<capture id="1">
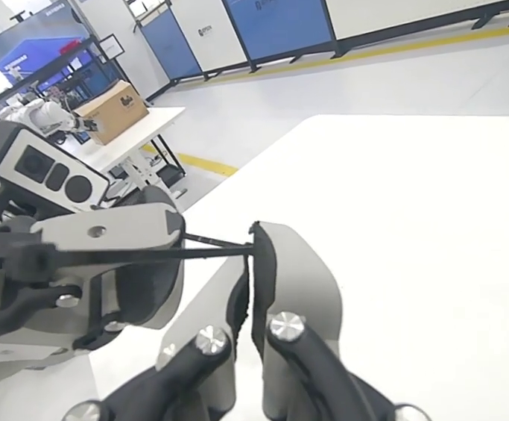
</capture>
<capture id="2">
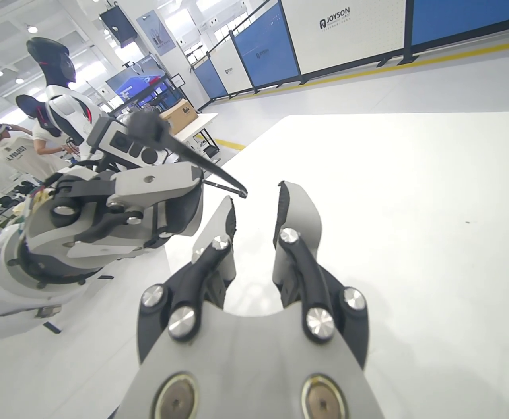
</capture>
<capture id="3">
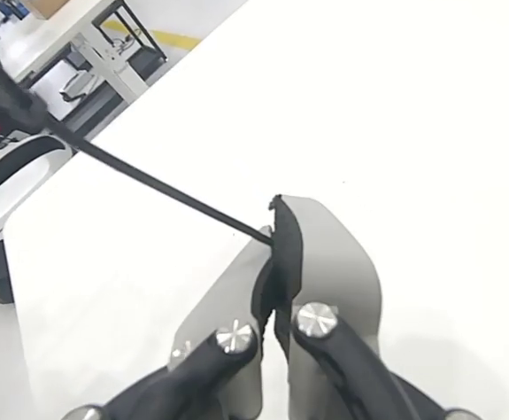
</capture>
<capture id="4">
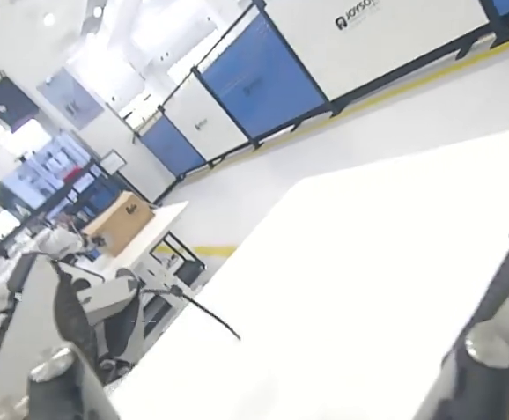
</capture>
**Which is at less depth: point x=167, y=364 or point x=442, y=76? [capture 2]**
Point x=167, y=364 is in front.

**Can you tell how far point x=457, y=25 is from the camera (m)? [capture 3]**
Close to 0.301m.

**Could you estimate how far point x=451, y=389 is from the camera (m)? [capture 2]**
Around 0.139m.

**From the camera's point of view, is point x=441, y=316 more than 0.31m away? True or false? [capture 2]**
False

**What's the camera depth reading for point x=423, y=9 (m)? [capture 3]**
I'd say 0.335m.

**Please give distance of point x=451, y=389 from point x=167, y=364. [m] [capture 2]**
approx 0.225m

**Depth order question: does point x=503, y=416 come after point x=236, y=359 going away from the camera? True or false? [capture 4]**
False

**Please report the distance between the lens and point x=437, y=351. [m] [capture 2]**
Its depth is about 0.156m.

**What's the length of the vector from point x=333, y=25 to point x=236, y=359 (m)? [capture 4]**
2.899m or so.

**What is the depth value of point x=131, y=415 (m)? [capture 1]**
0.064m or so.

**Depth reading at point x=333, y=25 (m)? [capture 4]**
About 2.891m.

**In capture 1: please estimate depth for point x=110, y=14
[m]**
Around 4.557m.

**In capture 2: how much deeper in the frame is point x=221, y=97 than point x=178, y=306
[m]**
Depth difference is 4.563m.

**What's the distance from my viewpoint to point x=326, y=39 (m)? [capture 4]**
Roughly 3.002m from the viewpoint.

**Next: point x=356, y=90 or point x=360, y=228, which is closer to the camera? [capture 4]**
Point x=360, y=228, I think.

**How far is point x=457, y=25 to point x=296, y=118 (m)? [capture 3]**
Estimated: 0.149m.

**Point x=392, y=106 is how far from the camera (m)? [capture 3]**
About 0.290m from the camera.

